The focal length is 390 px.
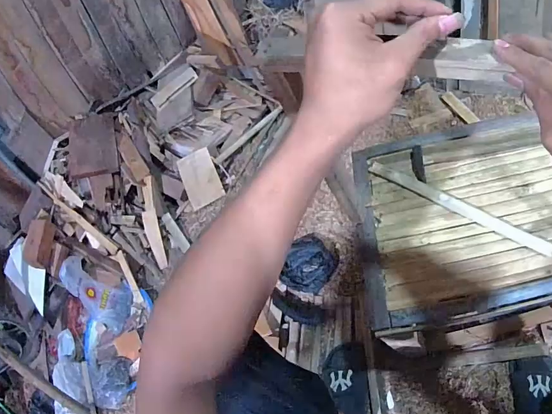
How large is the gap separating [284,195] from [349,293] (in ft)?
2.457

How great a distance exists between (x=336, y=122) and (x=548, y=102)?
14.8cm

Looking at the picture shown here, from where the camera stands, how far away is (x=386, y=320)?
552 millimetres

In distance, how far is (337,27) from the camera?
224 millimetres

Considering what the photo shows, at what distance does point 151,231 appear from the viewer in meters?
1.369

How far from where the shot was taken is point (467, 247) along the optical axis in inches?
21.48

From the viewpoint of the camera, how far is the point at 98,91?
1.603m

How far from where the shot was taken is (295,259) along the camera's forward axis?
1048 millimetres

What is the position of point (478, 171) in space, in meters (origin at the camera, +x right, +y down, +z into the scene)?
(0.335, -0.058, 0.590)

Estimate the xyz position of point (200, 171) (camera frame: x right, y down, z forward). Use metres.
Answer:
(-0.269, -0.117, 1.369)

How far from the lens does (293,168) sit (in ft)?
0.869

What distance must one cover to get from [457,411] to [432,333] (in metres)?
0.188

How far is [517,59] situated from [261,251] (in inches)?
9.01

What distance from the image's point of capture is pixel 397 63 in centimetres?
23.7

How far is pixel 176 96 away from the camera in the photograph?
1.420 meters

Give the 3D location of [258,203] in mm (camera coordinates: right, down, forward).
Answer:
(-12, -3, 275)
